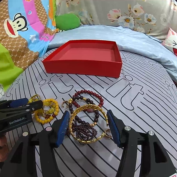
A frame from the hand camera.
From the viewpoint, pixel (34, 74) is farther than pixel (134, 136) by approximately 212 millimetres.
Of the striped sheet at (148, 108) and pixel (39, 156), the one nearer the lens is pixel (39, 156).
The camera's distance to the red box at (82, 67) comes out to 225 millimetres.
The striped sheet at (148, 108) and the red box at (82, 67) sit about 203 millimetres from each other.
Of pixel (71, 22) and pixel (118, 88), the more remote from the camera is pixel (71, 22).
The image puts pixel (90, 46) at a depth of 397 millimetres.
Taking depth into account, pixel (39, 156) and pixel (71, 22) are 1182 millimetres apart.
